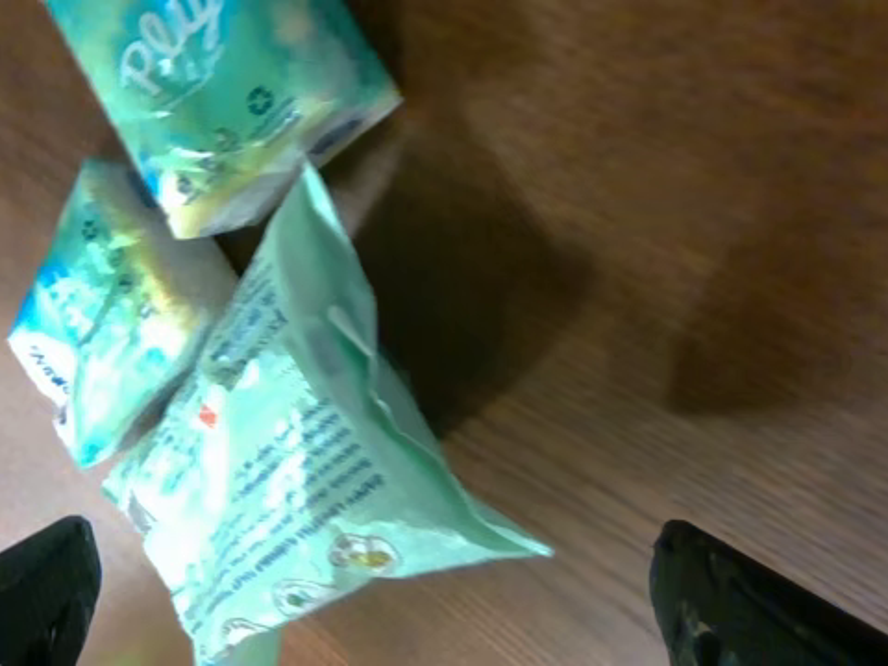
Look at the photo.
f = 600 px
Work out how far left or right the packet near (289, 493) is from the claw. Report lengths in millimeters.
Left 14 millimeters
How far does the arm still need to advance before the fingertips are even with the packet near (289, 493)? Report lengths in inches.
0.5 inches
